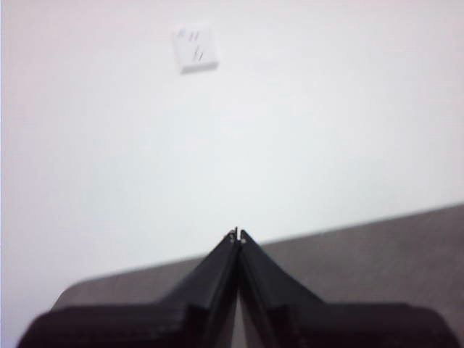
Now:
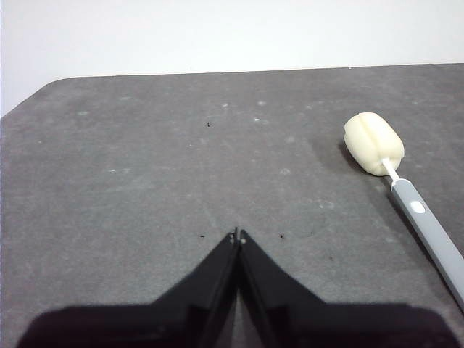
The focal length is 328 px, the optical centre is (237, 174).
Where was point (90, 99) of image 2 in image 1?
hidden
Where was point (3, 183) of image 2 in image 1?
out of view
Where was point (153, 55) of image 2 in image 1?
[155, 251]
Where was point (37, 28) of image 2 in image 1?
[55, 248]
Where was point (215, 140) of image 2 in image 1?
out of view
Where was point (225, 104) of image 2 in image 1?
hidden
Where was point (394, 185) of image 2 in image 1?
out of view
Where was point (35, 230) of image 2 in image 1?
out of view
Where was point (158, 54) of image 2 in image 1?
[159, 250]
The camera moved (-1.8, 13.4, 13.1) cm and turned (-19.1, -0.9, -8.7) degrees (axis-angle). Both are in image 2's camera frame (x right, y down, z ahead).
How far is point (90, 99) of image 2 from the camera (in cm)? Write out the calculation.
Same point in image 1: hidden, so can't triangulate
Depth ≈ 59.6 cm
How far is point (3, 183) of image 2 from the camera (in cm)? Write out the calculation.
Same point in image 1: out of view, so can't triangulate
Depth ≈ 37.3 cm
